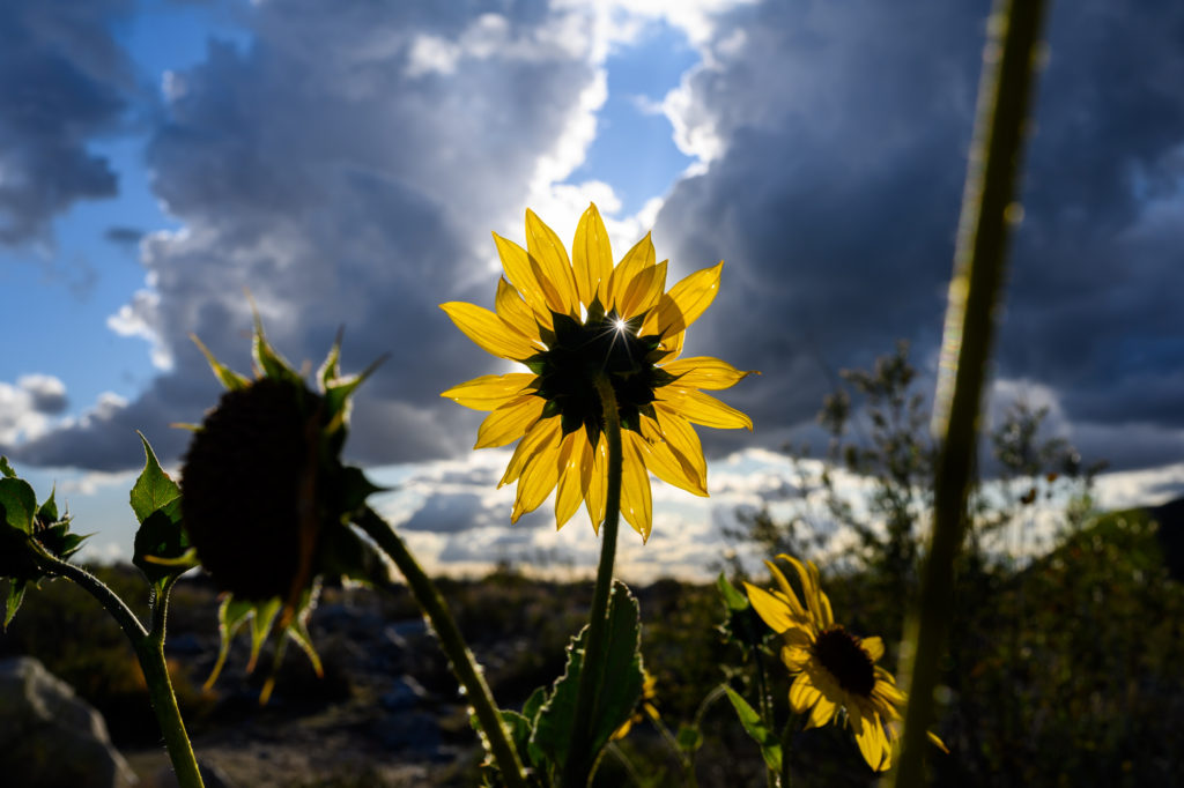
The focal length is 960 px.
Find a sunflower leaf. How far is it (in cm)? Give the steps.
Pixel: (608, 690)
Opposite edges: (554, 764), (635, 600)
Span in pixels = sqrt((635 - 554)**2 + (764 - 600)**2) = 183 px
Real span ~ 4.6 cm
Distance from the camera = focal length * real span / span in pixels = 960 * 4.6 / 183 = 24.1 cm
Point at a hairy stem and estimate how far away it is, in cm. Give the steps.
Pixel: (450, 646)
Opposite edges: (367, 506), (526, 783)
Span in pixels = sqrt((526 - 367)**2 + (783 - 506)**2) = 319 px
Real span ~ 6.5 cm
Distance from the camera = focal length * real span / span in pixels = 960 * 6.5 / 319 = 19.6 cm
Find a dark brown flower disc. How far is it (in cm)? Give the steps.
Pixel: (250, 488)
Opposite edges: (236, 596), (264, 379)
Span in pixels = sqrt((264 - 236)**2 + (596 - 379)**2) = 219 px
Real span ~ 4.9 cm
Distance from the camera = focal length * real span / span in pixels = 960 * 4.9 / 219 = 21.5 cm
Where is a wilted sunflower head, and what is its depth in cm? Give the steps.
Pixel: (274, 492)
Opposite edges: (252, 662), (259, 322)
Span in pixels = sqrt((259 - 252)**2 + (662 - 322)**2) = 340 px
Real span ~ 7.6 cm
Distance from the camera = focal length * real span / span in pixels = 960 * 7.6 / 340 = 21.5 cm
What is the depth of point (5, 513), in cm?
26.1
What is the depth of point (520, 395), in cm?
33.8
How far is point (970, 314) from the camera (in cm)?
10.7
